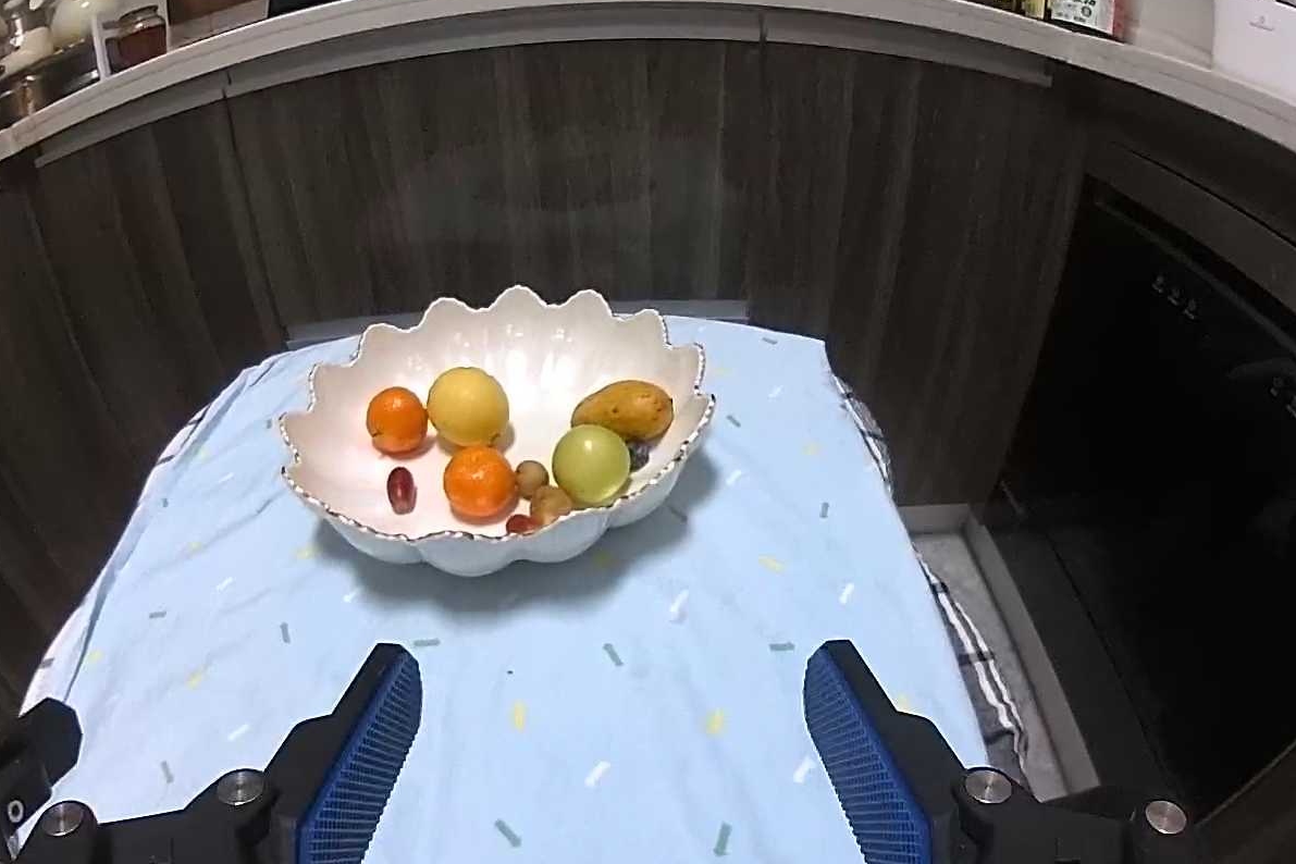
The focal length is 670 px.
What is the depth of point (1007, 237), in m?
0.693
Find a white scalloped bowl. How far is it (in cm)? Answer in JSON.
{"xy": [550, 355], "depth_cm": 52.8}
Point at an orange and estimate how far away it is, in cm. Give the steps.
Position in the image: (393, 414)
Opposite edges: (396, 386), (396, 454)
Apparent span = 454 - 386 = 68 px
Actual span ≈ 4.8 cm
Depth = focal length × actual span / apparent span = 670 × 4.8 / 68 = 47.3 cm
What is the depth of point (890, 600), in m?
0.351
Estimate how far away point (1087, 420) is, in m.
0.667
